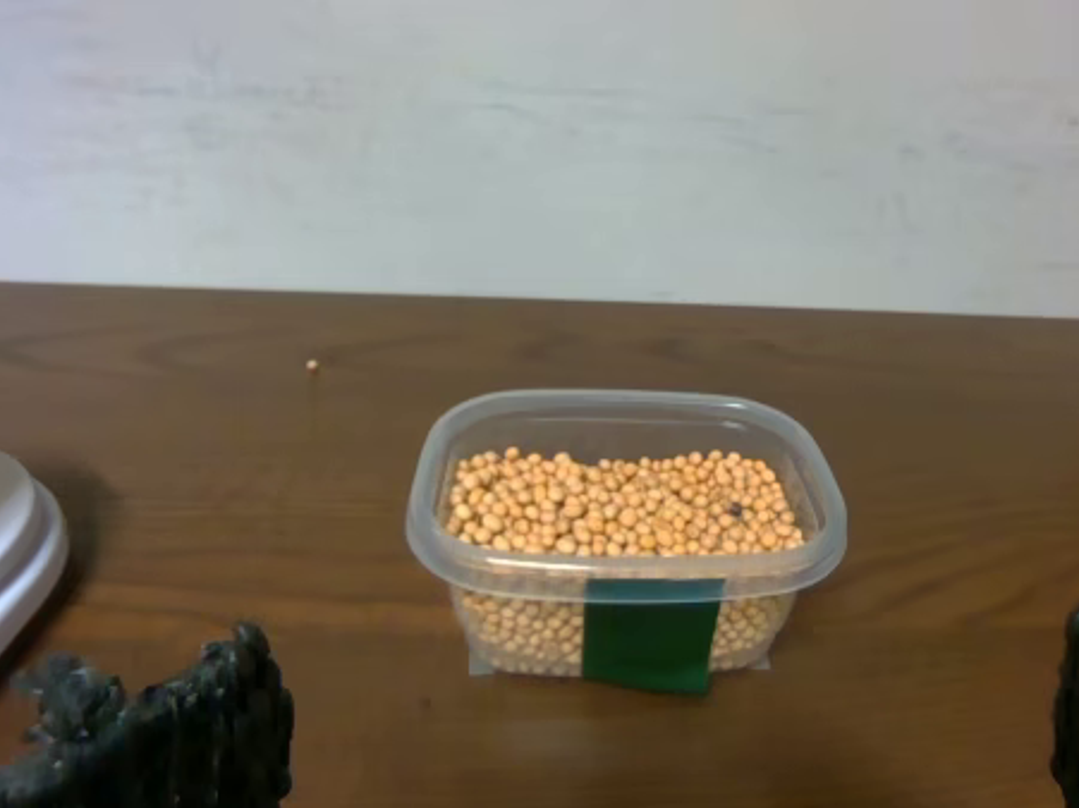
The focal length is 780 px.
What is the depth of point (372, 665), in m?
0.295
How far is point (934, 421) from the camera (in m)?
0.489
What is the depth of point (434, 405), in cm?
46.0
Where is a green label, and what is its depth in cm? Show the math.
Position in the image: (647, 637)
Edges: (584, 635), (711, 635)
Size in the image = 711 - 584 = 127 px
True size ≈ 4.4 cm
Depth = focal length * true size / size in the image = 780 * 4.4 / 127 = 27.0 cm
